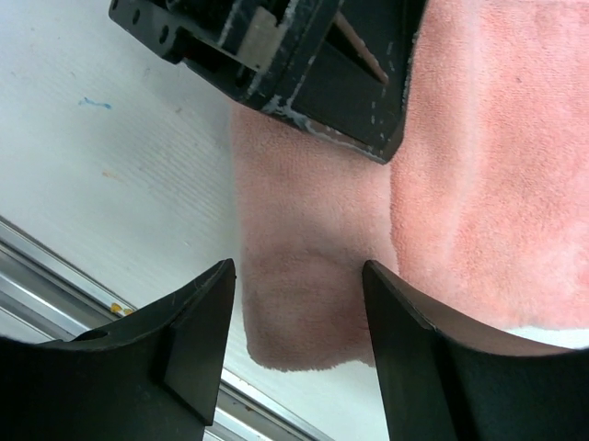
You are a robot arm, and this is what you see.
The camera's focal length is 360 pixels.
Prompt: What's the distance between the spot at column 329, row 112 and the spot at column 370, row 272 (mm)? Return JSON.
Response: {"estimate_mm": 67}

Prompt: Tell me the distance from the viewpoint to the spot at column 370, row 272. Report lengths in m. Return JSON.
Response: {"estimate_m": 0.140}

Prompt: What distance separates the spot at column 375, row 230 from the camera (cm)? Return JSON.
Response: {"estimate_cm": 16.2}

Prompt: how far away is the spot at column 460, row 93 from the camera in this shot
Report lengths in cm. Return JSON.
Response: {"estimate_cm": 16.7}

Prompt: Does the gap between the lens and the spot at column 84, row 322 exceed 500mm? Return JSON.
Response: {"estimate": false}

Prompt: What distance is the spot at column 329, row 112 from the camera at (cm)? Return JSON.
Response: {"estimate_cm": 9.8}

